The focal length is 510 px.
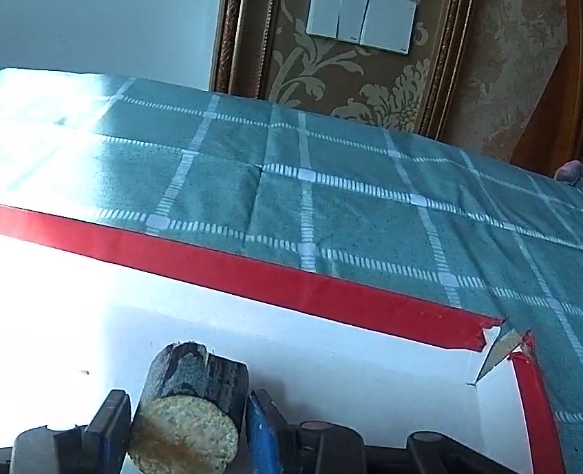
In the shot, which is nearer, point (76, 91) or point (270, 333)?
point (270, 333)

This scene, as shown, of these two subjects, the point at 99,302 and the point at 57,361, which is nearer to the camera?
the point at 57,361

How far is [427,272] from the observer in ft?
1.029

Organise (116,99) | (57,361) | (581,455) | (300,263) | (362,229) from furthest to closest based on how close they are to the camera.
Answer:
(116,99) > (362,229) > (300,263) > (581,455) > (57,361)

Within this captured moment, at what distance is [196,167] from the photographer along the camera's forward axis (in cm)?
36.5

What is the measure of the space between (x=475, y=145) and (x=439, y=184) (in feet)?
1.990

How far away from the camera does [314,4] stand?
0.707 m

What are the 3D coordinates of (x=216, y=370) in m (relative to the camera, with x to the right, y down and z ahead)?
(-0.020, 0.035, 0.133)

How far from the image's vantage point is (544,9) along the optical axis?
2.841ft

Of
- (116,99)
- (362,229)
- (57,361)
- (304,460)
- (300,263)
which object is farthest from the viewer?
(116,99)

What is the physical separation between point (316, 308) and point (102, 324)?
0.091m

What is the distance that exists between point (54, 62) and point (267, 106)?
0.408 metres

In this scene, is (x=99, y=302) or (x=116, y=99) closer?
(x=99, y=302)

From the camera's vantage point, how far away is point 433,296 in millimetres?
293

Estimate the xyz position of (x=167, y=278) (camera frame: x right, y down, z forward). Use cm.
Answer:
(-5.3, 1.8, 21.5)

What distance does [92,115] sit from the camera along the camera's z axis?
16.25 inches

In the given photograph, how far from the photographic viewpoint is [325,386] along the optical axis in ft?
0.672

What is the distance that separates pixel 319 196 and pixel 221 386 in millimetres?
247

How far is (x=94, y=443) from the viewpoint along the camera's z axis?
0.291 feet

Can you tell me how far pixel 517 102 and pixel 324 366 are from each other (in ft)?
3.034

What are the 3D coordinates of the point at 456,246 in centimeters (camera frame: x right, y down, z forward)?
(11.6, 0.5, 34.7)

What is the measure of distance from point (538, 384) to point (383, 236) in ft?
0.545

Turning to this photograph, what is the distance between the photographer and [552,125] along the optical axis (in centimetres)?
89.4
